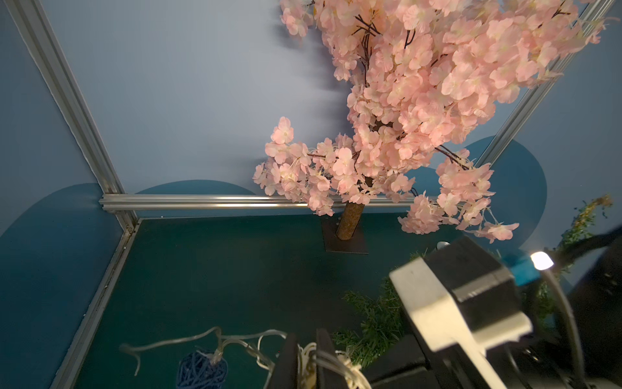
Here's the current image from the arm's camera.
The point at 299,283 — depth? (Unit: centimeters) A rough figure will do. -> The camera is 56 cm from the point at 299,283.
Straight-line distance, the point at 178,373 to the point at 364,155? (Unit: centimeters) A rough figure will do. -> About 52 cm, straight-line.
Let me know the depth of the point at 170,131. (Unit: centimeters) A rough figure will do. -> The depth is 53 cm.
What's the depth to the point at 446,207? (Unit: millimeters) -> Roughly 393 mm.
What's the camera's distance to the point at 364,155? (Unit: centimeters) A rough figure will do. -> It's about 42 cm away.
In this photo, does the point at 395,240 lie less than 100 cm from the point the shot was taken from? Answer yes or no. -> Yes.
